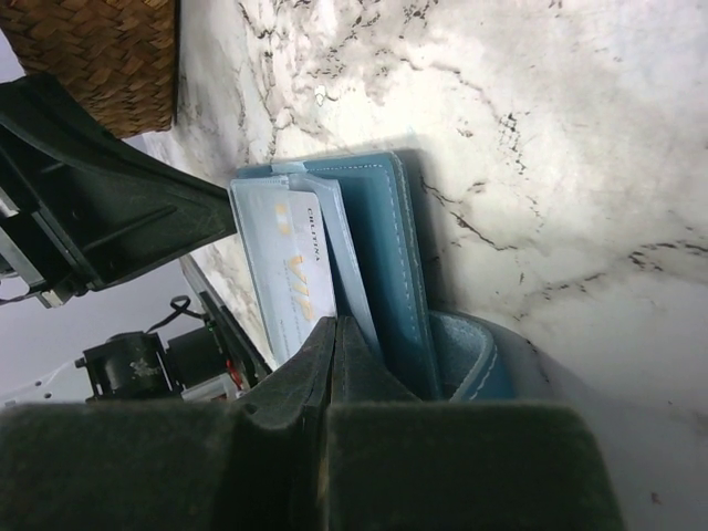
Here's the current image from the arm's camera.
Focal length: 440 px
Want the brown woven basket at (108, 50) farther from the image centre? Push it from which side, right or left? Answer in JSON. Answer: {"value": "right"}
Want the brown woven basket at (108, 50) closer to the image centre? Push it from which side, right or left? Answer in JSON. Answer: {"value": "left"}
